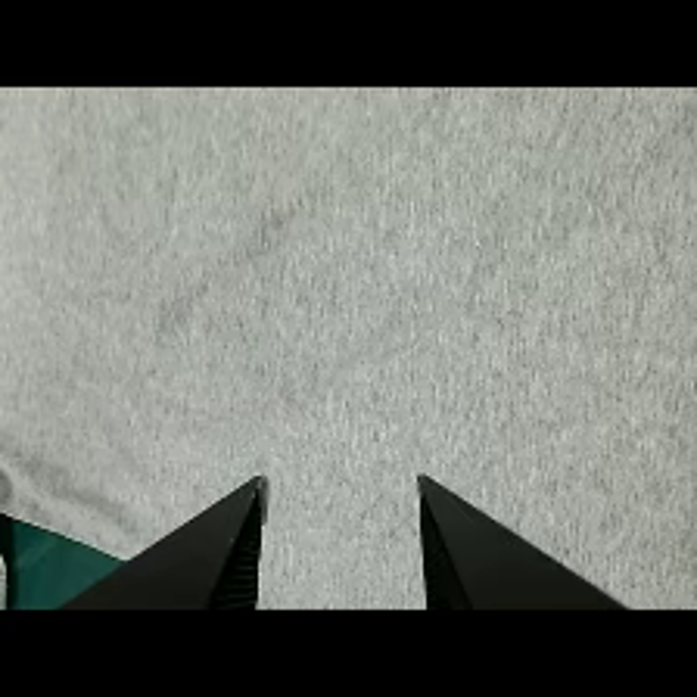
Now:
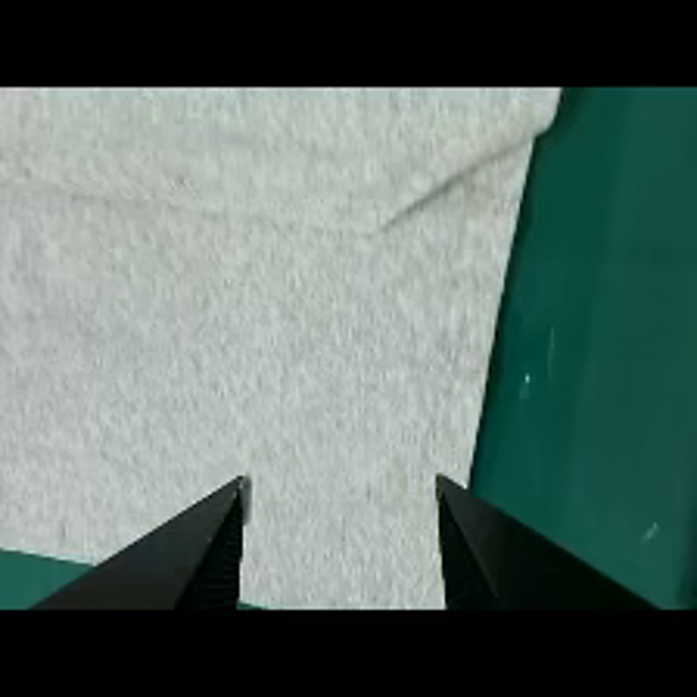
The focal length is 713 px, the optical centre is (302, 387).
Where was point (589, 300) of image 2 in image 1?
out of view
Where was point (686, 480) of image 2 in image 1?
out of view
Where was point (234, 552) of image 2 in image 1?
on the gripper
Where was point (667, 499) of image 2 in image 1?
out of view
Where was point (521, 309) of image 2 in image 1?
out of view
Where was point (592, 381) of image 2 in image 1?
out of view
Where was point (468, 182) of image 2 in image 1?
out of view
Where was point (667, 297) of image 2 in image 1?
out of view
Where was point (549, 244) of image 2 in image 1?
out of view
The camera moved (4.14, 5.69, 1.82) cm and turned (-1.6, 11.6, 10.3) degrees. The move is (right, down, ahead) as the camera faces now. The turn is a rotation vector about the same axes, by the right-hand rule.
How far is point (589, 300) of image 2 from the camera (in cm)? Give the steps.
In image 1: out of view, so can't triangulate
Depth by eye ≈ 29.7 cm
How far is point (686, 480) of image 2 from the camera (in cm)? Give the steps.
In image 1: out of view, so can't triangulate
Depth by eye ≈ 30.4 cm
